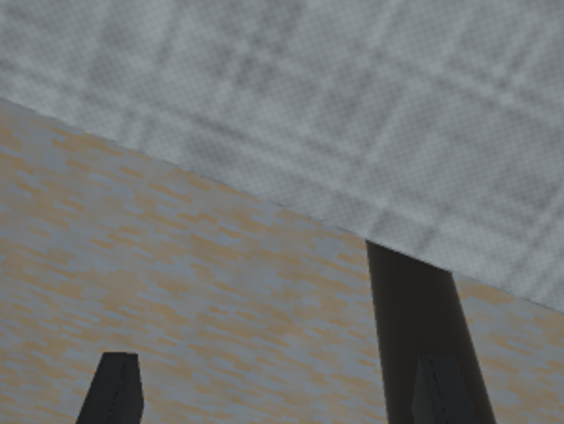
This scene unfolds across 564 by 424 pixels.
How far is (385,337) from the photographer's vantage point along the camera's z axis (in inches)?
25.33

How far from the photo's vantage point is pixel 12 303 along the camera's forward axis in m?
1.30

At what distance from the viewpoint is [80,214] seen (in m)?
1.19

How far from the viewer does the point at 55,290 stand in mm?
1283

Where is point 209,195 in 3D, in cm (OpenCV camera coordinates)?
(-12.6, -2.9, 115.5)

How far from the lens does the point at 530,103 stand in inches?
6.10

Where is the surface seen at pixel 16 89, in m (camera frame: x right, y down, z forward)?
(-0.064, -0.029, 0.158)

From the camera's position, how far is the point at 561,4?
142 mm

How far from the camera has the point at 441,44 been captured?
5.84 inches

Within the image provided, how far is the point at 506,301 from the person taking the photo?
1255 millimetres

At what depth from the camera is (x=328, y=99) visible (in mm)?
156

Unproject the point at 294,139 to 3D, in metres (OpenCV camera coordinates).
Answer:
(0.003, -0.018, 0.162)
